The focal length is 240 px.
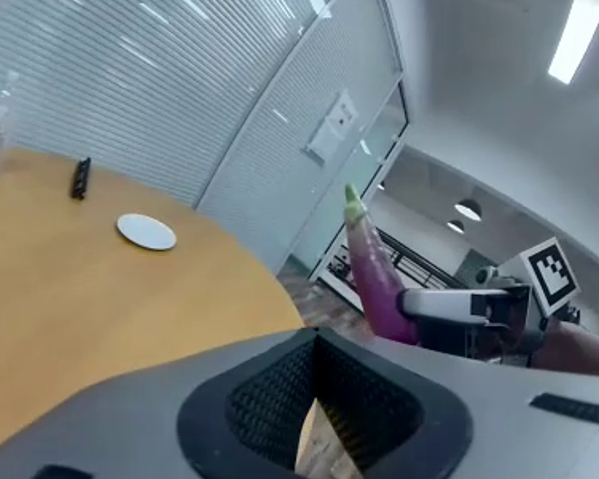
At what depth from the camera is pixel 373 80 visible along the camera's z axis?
5.011 ft

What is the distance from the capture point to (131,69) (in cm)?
59.8

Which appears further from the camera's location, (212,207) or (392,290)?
(212,207)

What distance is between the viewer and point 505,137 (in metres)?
2.19

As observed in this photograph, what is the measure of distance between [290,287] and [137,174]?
1834 mm

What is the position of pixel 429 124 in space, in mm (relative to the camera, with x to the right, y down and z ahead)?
(1602, -1387, 2507)

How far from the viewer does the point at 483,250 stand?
13.124 feet

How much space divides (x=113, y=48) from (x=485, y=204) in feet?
16.88

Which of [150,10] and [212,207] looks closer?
[150,10]

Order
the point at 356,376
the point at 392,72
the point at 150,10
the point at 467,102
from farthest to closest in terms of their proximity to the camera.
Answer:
the point at 467,102, the point at 392,72, the point at 150,10, the point at 356,376

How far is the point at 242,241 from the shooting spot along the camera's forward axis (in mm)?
1593

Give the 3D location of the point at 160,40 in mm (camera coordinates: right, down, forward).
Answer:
(-493, -661, 595)

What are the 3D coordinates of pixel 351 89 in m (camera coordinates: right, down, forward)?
(0.350, -1.020, 1.425)

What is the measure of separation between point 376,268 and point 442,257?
15.543 ft

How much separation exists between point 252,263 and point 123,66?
31.53 inches

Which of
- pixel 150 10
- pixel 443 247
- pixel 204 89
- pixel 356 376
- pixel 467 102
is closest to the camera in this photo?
pixel 356 376

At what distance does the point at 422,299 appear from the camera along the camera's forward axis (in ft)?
0.63

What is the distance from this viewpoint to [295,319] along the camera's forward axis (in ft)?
2.09

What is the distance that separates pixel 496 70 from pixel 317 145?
2351 millimetres

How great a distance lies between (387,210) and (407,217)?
1.302ft

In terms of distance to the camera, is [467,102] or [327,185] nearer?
[327,185]

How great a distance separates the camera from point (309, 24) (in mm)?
916

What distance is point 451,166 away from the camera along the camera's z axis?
7.956 feet
